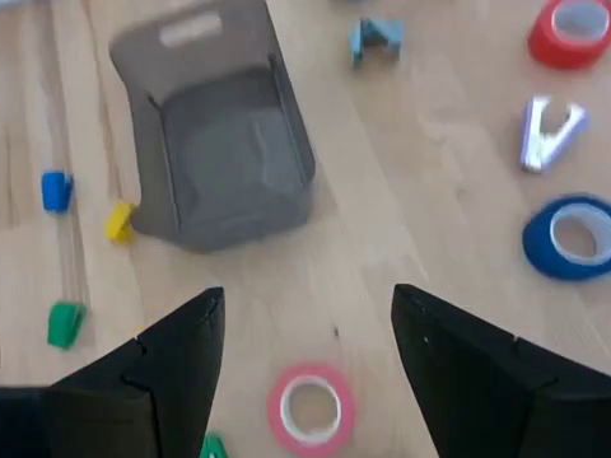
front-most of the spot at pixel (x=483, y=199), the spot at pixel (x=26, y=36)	spot at pixel (x=483, y=199)
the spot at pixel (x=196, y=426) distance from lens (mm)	77
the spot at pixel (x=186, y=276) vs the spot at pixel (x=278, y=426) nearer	spot at pixel (x=278, y=426)
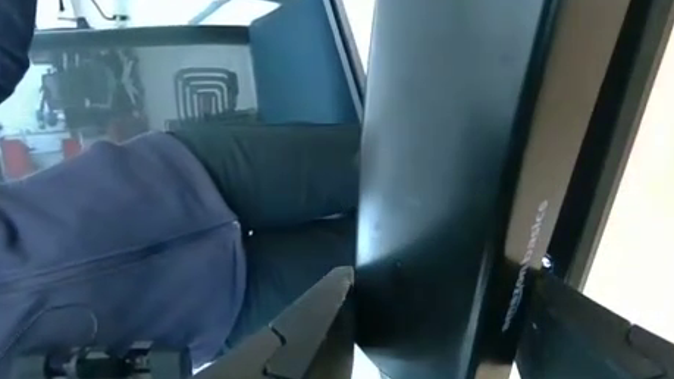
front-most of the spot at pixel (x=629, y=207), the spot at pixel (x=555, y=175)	spot at pixel (x=555, y=175)
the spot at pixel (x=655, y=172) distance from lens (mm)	128
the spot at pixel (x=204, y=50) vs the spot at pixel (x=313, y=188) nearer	spot at pixel (x=313, y=188)
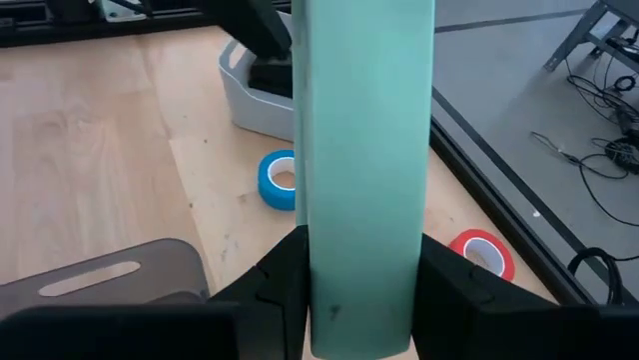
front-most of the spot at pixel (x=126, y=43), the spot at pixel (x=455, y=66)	spot at pixel (x=126, y=43)
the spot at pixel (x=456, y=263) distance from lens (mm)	75
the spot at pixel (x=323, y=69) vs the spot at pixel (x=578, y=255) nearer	spot at pixel (x=323, y=69)
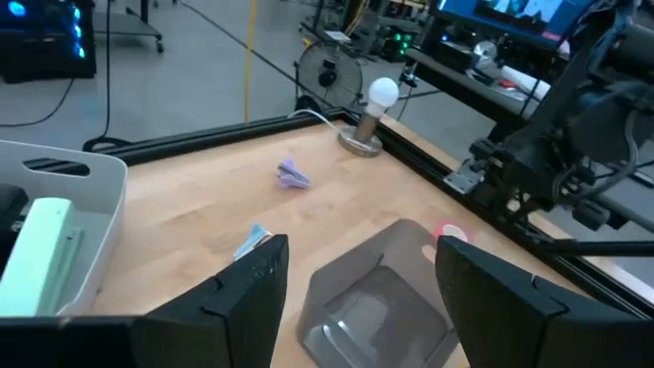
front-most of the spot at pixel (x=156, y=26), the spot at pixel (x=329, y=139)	spot at pixel (x=329, y=139)
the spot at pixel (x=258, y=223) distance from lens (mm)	448
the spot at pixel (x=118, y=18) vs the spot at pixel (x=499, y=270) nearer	spot at pixel (x=499, y=270)
